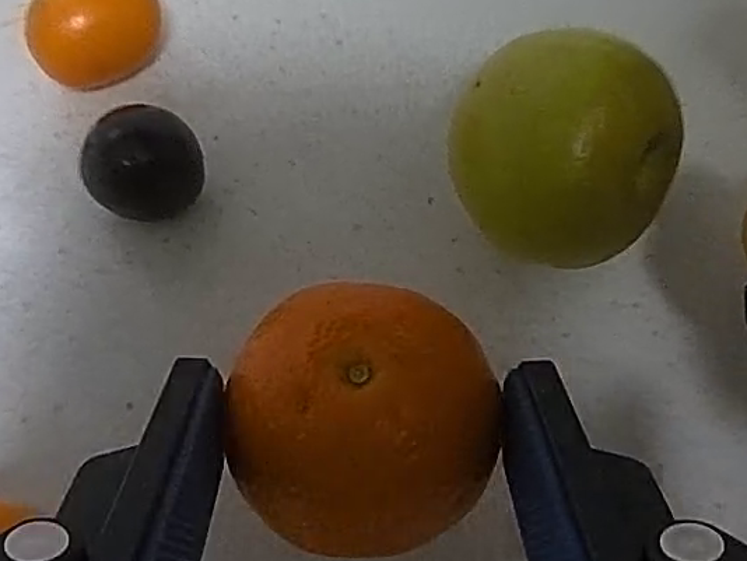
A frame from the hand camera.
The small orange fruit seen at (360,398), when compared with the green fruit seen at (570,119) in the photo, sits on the left.
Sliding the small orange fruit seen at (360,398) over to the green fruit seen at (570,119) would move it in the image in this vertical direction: up.
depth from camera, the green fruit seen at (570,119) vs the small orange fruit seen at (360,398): farther
